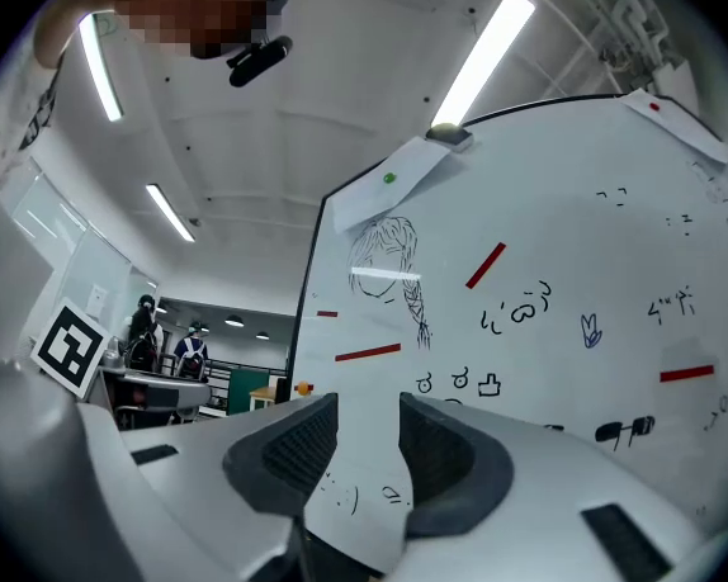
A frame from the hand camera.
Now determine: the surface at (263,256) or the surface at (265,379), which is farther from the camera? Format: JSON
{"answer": "surface at (263,256)"}
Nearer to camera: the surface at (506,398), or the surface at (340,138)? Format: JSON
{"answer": "surface at (506,398)"}
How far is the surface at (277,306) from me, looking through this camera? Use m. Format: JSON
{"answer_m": 3.93}
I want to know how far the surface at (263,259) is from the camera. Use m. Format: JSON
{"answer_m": 3.98}
